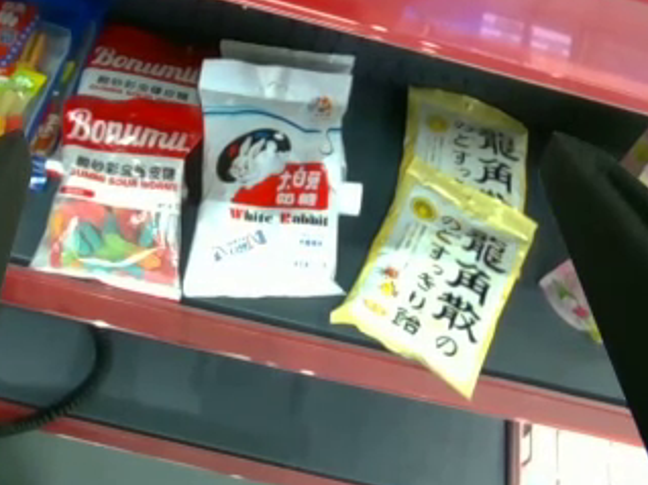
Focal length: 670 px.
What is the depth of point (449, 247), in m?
0.621
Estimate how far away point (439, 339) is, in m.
0.578
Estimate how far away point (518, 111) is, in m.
0.720
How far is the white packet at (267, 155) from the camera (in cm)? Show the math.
True size: about 21.5 cm
Opposite edges: (262, 297), (271, 67)
Size in pixels = sqrt((271 - 262)^2 + (297 - 67)^2) = 230 px
Distance = focal length * true size / size in pixels = 670 * 21.5 / 230 = 62.6 cm
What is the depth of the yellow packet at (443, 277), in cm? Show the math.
True size: about 12.7 cm
Opposite edges: (374, 244), (502, 307)
Size in pixels = sqrt((502 - 374)^2 + (307 - 244)^2) = 143 px
Distance = focal length * true size / size in pixels = 670 * 12.7 / 143 = 59.5 cm
